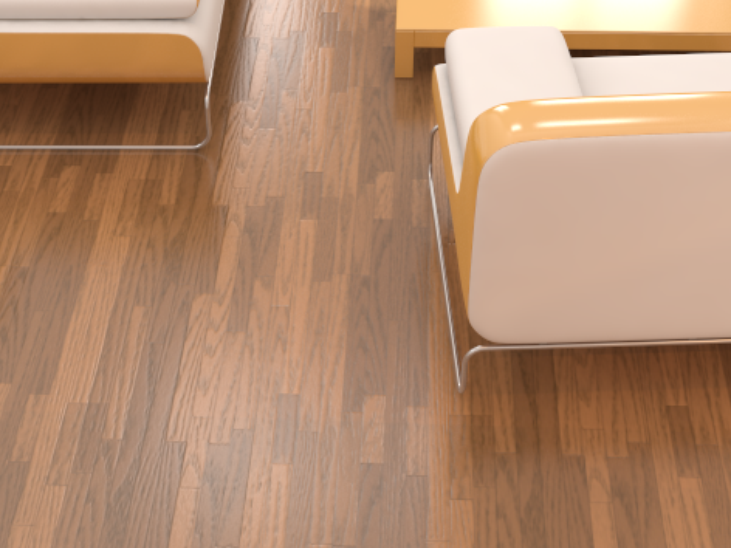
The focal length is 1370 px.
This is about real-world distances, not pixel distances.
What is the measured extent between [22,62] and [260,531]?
1445 mm

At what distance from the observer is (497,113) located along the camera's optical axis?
2.52m

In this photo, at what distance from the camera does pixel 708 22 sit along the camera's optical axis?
375 cm

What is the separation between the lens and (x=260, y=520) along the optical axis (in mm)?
2608

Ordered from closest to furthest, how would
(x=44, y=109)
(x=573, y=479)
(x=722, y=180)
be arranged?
(x=722, y=180)
(x=573, y=479)
(x=44, y=109)

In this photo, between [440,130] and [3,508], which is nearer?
[3,508]

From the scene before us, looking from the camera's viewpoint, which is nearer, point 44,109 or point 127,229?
point 127,229

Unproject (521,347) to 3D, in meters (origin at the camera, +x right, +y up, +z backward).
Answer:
(0.31, -0.15, -2.76)

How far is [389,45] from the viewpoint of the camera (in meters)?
3.96

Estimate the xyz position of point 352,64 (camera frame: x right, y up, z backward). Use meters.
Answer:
(-0.04, 0.58, -3.89)

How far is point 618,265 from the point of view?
2625 millimetres

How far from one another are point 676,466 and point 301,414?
0.76 meters

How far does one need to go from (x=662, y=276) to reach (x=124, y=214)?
136 centimetres

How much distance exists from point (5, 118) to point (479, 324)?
5.32ft

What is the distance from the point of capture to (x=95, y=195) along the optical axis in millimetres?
3413

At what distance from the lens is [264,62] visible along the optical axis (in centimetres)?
389

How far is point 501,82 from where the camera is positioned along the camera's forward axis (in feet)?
9.86

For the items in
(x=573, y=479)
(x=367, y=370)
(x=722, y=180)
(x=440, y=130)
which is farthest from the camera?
(x=440, y=130)

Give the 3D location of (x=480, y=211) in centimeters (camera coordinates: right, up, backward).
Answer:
(21, 11, -253)

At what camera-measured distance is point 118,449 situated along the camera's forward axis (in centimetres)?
275

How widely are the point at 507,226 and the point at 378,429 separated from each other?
0.53 m

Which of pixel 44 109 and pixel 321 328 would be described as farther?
pixel 44 109

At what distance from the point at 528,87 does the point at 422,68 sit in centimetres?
91
